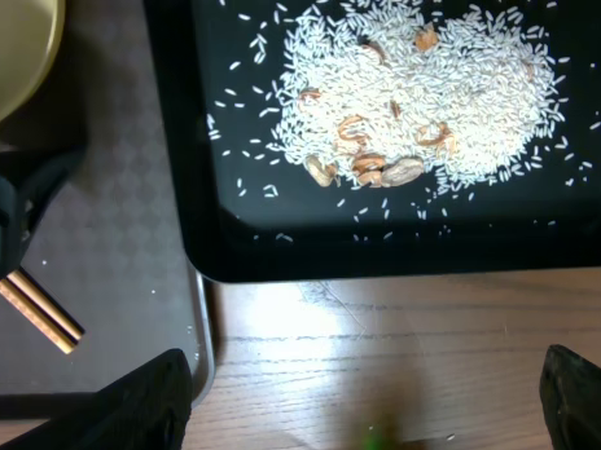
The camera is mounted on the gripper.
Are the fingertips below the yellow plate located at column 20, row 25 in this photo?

Yes.

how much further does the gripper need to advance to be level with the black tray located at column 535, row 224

Still 18.1 cm.

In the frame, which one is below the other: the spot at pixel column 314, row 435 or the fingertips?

In the frame, the spot at pixel column 314, row 435 is below the fingertips.

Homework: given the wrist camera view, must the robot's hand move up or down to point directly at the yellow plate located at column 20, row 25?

Should be up.

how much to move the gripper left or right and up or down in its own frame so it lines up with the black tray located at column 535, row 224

Move 11.5 cm to the right and 3.9 cm down.

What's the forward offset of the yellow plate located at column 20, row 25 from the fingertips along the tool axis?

Roughly 19.3 cm ahead of the tips.

